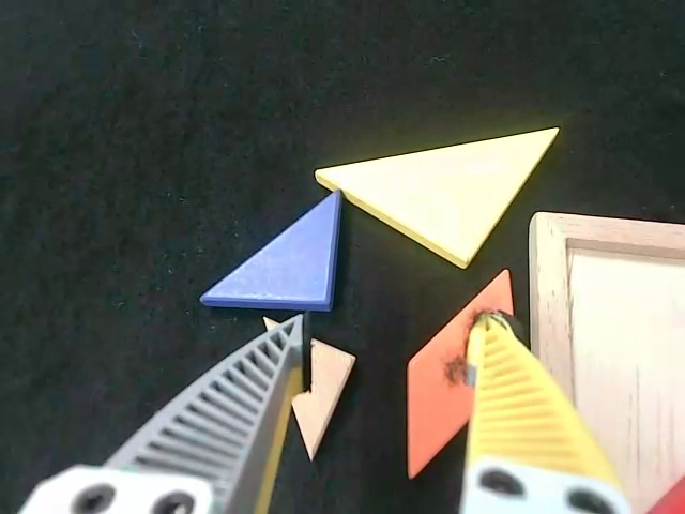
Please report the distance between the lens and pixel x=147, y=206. It's 19.6 centimetres away.
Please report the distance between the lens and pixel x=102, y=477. It's 7.3 centimetres away.
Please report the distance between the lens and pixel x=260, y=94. It's 21.4 centimetres away.
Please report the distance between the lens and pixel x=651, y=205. It's 17.5 centimetres away.
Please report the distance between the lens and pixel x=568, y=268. It's 16.7 centimetres away.
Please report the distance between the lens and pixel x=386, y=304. It's 17.0 centimetres away.
